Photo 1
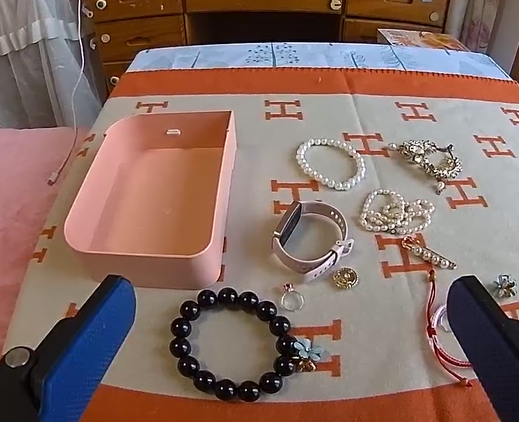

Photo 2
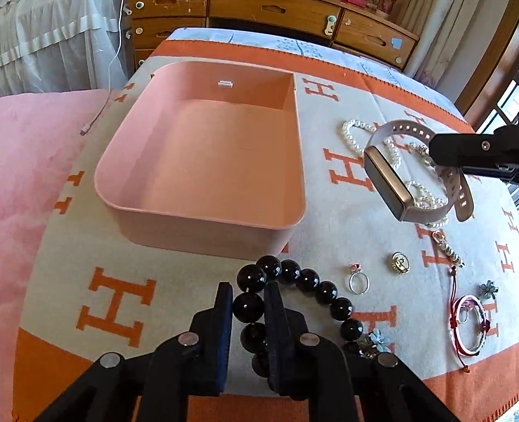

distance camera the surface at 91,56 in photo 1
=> 117.8 cm from the camera.
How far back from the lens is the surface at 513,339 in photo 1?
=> 7.2 cm.
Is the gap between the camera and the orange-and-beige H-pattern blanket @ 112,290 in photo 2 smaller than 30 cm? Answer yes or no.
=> yes
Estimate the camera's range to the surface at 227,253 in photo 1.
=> Depth: 31.1 cm.
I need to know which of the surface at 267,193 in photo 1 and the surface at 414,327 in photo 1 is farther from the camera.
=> My answer is the surface at 267,193 in photo 1.
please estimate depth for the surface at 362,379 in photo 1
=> Looks like 23.2 cm.
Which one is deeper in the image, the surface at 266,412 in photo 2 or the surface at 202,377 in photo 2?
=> The surface at 266,412 in photo 2 is the farther one.
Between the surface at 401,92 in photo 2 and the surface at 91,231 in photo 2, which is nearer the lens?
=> The surface at 91,231 in photo 2 sits closer.
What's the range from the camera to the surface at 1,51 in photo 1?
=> It's about 101.3 cm away.
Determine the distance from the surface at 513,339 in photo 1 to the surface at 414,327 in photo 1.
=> My estimate is 19.9 cm.
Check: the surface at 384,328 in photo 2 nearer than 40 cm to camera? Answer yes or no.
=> yes
